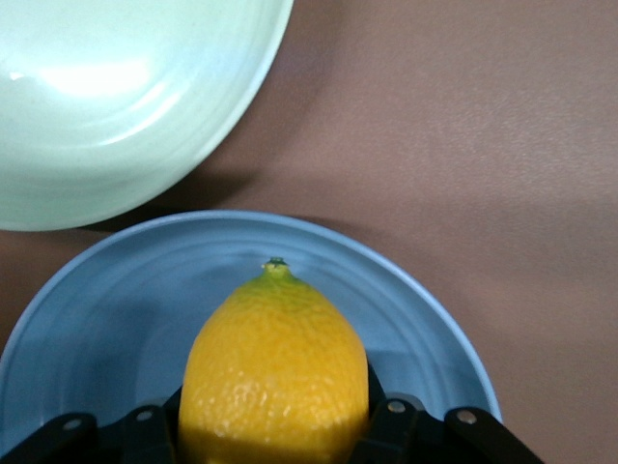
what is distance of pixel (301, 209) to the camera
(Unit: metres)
I'd estimate 0.148 meters.
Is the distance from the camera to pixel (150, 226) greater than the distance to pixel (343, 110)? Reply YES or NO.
NO.
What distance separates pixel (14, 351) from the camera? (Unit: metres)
About 0.131 meters from the camera.
